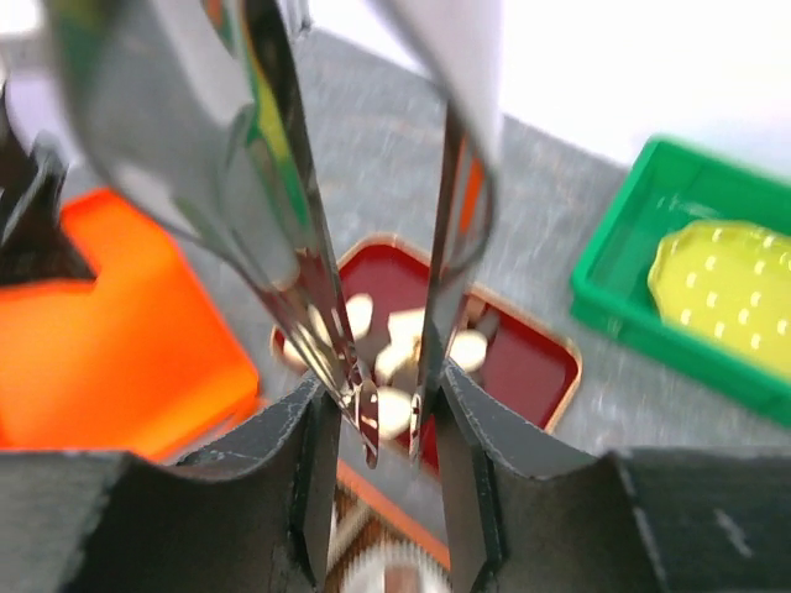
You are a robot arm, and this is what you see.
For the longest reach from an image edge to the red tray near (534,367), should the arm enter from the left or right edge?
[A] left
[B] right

A

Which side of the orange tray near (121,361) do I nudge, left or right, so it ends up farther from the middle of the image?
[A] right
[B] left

A

